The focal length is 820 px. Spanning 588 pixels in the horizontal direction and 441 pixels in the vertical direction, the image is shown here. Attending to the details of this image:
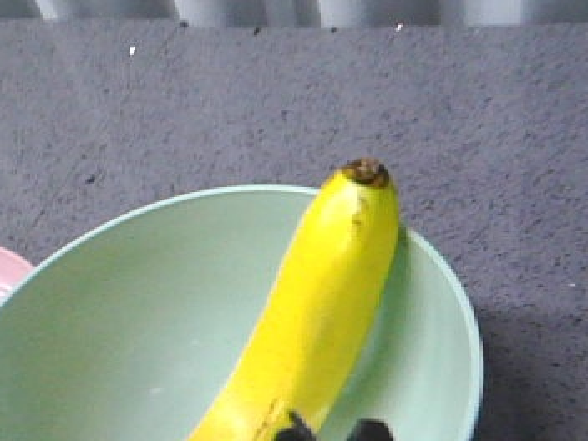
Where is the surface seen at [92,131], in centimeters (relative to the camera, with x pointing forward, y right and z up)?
(60.7, -14.7, 6.5)

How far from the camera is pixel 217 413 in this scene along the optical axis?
1.089ft

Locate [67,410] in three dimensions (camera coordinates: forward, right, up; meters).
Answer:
(0.358, -0.099, -0.083)

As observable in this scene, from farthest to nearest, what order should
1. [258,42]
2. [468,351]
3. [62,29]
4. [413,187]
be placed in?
[62,29]
[258,42]
[413,187]
[468,351]

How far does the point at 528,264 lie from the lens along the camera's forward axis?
0.424 meters

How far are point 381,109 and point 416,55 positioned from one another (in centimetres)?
6.7

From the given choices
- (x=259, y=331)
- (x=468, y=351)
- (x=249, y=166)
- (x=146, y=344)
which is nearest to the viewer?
(x=468, y=351)

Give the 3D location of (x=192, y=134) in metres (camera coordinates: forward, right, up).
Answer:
(0.579, -0.071, 0.060)

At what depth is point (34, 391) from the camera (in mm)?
351

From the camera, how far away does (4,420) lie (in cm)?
33.2

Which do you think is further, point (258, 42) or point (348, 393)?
point (258, 42)

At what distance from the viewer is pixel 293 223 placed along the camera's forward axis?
356mm

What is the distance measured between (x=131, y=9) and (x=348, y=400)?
49.3 centimetres

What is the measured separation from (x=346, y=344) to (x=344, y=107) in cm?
27.9

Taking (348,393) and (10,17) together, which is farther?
(10,17)

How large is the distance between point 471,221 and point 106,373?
215mm

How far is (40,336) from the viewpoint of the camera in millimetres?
357

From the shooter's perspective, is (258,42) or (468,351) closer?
(468,351)

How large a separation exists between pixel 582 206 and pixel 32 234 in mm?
335

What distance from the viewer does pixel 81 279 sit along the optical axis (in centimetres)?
36.4

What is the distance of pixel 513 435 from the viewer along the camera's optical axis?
1.152 ft

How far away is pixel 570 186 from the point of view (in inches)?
18.22
